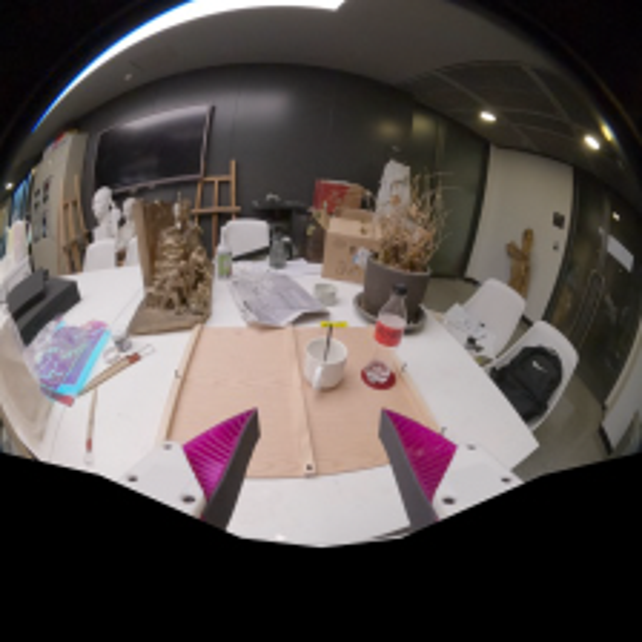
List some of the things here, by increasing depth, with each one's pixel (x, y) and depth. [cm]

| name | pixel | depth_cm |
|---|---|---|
| white mug | [319, 374] | 49.0 |
| wooden drawing board | [230, 371] | 55.9 |
| plastic bottle | [379, 374] | 55.9 |
| brown sculpture | [176, 262] | 72.2 |
| newspaper | [265, 299] | 87.1 |
| plastic bottle | [222, 256] | 94.4 |
| cardboard box | [345, 236] | 101.2 |
| white chair | [500, 308] | 129.0 |
| white chair | [133, 256] | 139.4 |
| white chair | [245, 236] | 184.2 |
| cardboard box | [328, 193] | 209.8 |
| brown sculpture | [520, 270] | 250.8 |

